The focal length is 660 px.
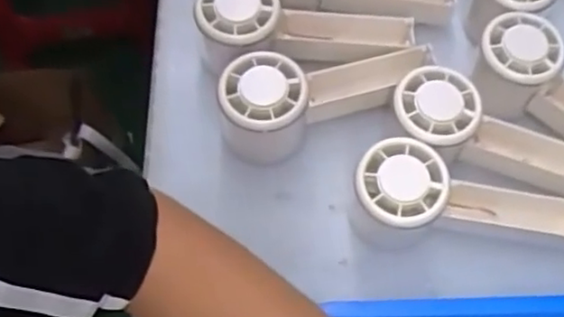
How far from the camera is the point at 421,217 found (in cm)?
38.5

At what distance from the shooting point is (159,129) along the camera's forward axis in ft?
1.572

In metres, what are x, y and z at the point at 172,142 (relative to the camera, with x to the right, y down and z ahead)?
(-0.077, -0.012, 0.475)

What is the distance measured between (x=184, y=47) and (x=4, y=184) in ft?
0.734

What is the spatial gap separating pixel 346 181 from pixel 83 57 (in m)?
0.882

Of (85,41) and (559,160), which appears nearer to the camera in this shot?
(559,160)

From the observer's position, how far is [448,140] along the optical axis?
405 mm

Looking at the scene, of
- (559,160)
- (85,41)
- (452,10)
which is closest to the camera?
(559,160)

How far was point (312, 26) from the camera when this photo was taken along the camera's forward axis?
47.3cm

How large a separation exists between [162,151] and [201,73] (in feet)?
0.216

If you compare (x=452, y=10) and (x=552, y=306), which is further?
(x=452, y=10)

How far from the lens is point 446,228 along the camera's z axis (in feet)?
1.375

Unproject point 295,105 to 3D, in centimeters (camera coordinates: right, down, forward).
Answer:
(0.9, -3.4, 41.7)

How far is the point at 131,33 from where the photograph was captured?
1.249 metres

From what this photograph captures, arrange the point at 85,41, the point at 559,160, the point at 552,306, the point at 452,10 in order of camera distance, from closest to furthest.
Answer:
the point at 552,306, the point at 559,160, the point at 452,10, the point at 85,41

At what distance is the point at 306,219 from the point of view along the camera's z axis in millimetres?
442

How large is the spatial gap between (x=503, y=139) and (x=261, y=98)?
0.539 feet

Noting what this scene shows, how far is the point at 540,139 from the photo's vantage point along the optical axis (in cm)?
42.6

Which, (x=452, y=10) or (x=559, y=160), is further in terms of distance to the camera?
(x=452, y=10)

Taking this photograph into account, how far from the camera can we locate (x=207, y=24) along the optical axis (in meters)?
0.443

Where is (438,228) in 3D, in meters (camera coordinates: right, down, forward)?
(0.101, 0.045, 0.420)

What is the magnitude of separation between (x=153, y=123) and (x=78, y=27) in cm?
85.3

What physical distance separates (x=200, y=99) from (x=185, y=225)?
13.5 centimetres
